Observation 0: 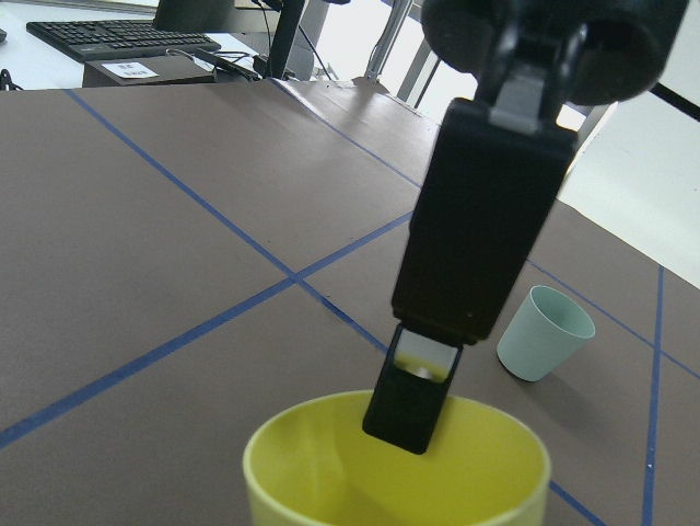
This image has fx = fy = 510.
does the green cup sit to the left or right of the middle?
Right
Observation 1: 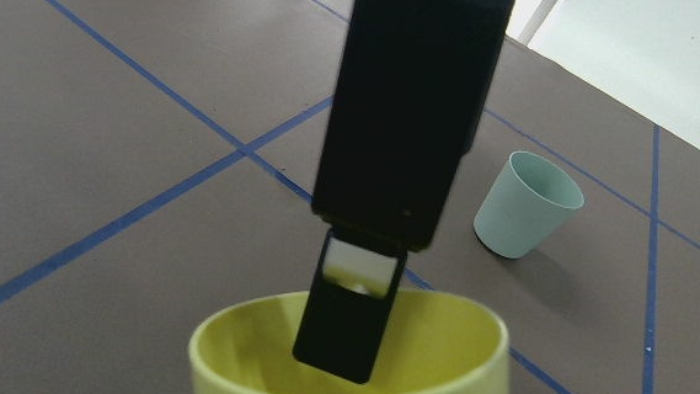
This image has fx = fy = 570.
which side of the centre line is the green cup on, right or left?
Right
